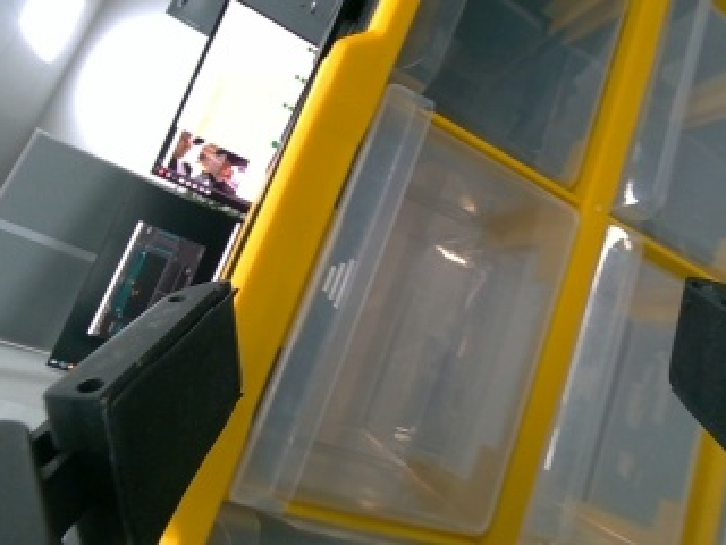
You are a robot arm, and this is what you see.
If you measured straight from pixel 300,393 to pixel 593,489 with a ruler, what would you get? Use cm. Format: JSON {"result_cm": 12.1}
Which of pixel 51,30 and pixel 461,189 is at the front, depth-wise? Format: JSON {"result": "pixel 461,189"}
how far is pixel 51,30 from pixel 302,359 in real life
Use cm. Format: JSON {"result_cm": 380.4}
Is pixel 302,359 less than 29 centimetres away from where the picture was taken? Format: JSON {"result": true}
I need to know: is pixel 593,489 over 12 centimetres from the camera? Format: JSON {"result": true}
How far away from the viewer does pixel 300,393 sit? Use cm. Format: JSON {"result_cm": 12.9}
